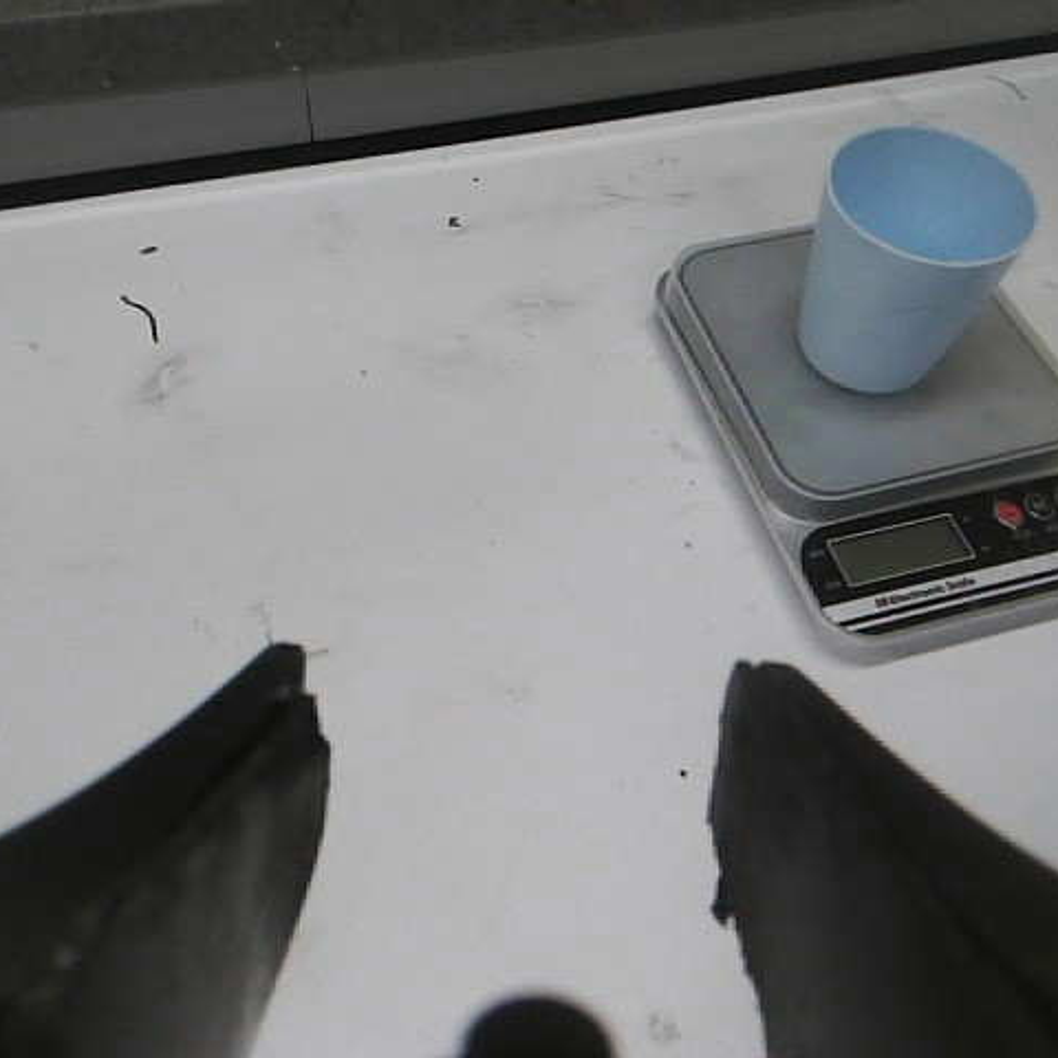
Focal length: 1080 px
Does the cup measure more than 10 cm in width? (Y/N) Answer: N
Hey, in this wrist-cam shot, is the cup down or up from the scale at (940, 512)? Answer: up
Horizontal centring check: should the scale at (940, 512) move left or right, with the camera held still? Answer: left
